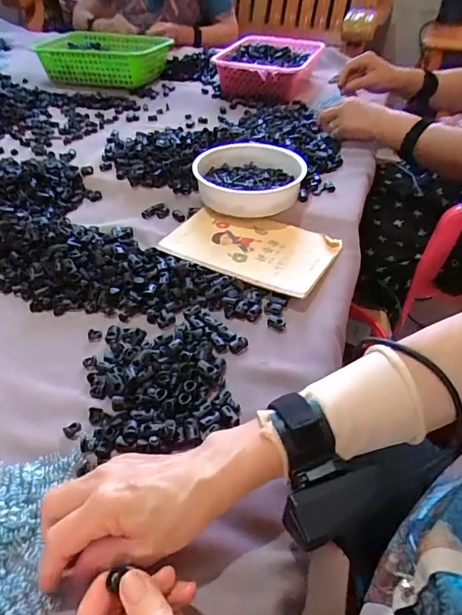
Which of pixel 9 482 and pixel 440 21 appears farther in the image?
pixel 440 21

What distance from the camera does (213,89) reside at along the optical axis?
1.117m

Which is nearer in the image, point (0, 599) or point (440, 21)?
point (0, 599)

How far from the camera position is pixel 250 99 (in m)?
1.003

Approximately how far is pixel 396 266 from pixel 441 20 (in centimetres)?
209.4

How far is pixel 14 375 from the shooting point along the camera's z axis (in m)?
0.425

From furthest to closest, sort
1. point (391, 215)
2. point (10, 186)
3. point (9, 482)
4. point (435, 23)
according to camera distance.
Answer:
point (435, 23)
point (391, 215)
point (10, 186)
point (9, 482)

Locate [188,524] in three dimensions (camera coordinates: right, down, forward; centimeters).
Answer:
(-2.7, 13.7, 27.6)

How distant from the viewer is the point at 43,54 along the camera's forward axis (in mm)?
1054

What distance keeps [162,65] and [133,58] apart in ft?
0.427

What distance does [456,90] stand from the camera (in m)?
1.025

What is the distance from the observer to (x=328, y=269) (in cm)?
55.0

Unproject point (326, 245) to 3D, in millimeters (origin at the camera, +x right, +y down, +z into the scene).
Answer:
(127, -83, 584)

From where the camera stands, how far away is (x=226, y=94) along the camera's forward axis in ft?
3.360

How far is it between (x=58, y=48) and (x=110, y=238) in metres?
0.732

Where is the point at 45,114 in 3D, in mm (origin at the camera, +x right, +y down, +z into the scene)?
(-379, -395, 895)

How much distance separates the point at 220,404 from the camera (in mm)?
397

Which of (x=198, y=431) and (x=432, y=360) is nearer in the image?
(x=432, y=360)

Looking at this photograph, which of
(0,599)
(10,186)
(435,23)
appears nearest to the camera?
(0,599)

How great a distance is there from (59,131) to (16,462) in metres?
0.684

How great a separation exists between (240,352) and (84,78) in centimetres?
94.6

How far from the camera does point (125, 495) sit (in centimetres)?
27.2

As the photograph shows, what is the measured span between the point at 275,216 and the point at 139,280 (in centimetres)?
23.1
